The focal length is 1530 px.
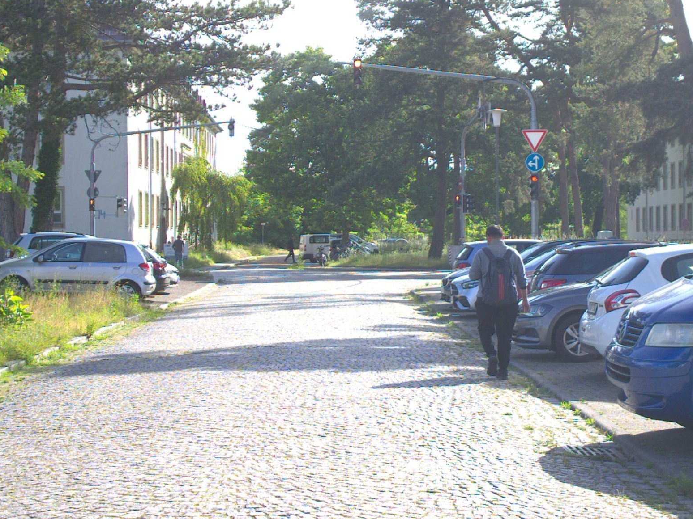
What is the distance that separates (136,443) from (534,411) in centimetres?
417

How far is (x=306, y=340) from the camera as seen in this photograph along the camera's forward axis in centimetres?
2259

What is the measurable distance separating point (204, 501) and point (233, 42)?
161ft

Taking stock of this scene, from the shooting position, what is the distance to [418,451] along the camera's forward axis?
1134cm

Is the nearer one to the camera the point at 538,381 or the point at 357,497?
the point at 357,497

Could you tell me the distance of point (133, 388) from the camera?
1583 cm

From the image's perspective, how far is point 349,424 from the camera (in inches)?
500

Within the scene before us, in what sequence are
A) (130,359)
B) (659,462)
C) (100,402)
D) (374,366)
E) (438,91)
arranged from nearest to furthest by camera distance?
(659,462) < (100,402) < (374,366) < (130,359) < (438,91)

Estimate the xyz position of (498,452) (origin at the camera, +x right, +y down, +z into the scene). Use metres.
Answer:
(1.13, 1.43, 11.47)

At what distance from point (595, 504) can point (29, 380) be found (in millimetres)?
9471

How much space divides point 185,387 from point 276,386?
3.06ft

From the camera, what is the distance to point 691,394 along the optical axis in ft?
36.1

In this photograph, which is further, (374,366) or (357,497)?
(374,366)

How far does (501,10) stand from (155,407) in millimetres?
61355

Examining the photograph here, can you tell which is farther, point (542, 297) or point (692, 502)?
point (542, 297)

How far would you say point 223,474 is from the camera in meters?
10.0

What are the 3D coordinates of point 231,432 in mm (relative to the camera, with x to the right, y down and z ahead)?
(-909, 1365, 12138)

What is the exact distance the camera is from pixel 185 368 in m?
18.1

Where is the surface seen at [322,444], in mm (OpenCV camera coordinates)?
(-178, 1386, 11566)

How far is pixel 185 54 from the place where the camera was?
5512cm

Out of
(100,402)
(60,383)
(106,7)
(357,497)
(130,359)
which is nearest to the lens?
(357,497)

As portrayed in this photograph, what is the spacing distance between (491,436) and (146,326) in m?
16.2

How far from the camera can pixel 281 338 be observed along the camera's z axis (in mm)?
22852
